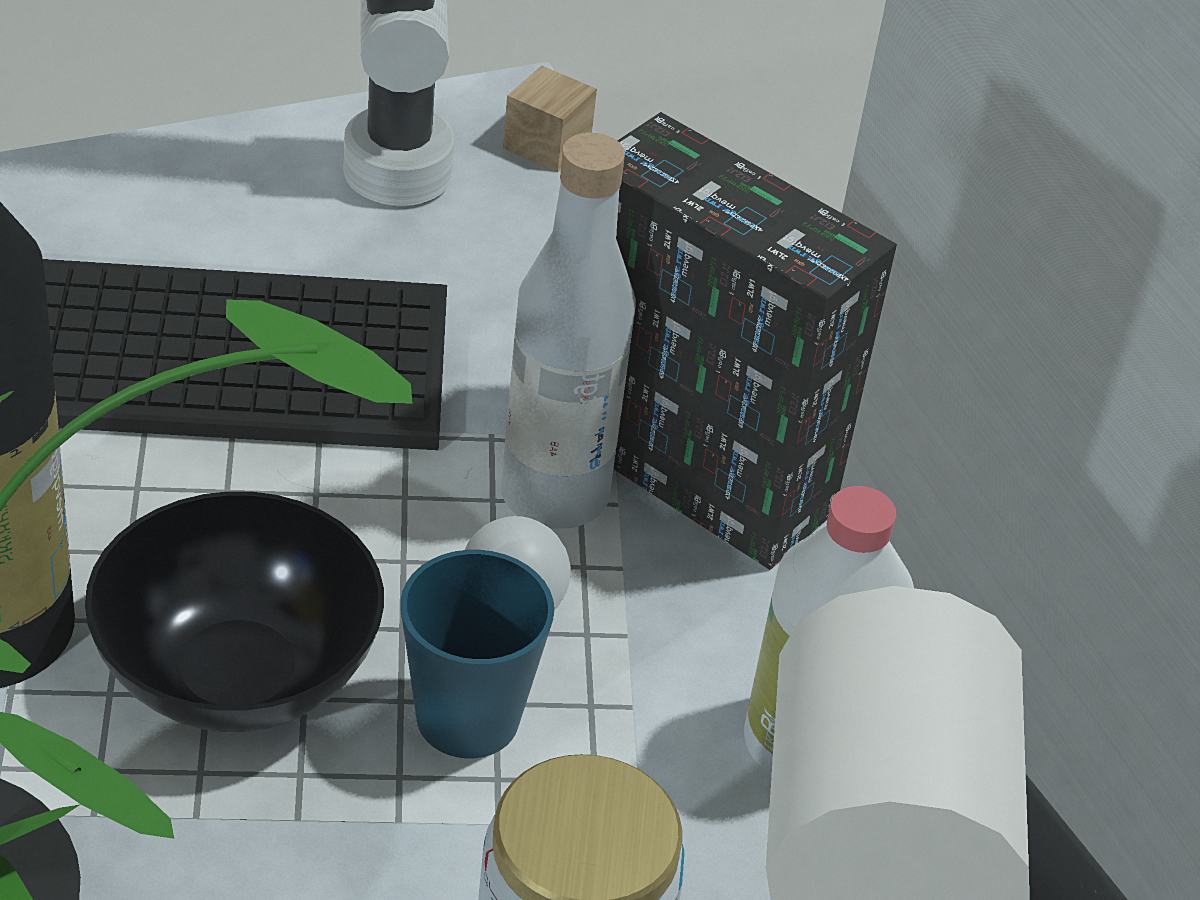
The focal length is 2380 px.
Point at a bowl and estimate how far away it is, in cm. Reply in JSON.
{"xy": [234, 609], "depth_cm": 121.5}
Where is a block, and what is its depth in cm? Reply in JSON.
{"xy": [547, 116], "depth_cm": 148.8}
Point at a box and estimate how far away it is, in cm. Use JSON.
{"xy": [741, 338], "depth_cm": 119.8}
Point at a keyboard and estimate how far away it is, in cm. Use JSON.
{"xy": [252, 401], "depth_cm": 131.3}
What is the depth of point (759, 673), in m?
1.155
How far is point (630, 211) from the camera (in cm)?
120.4
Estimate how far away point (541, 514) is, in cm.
127.8
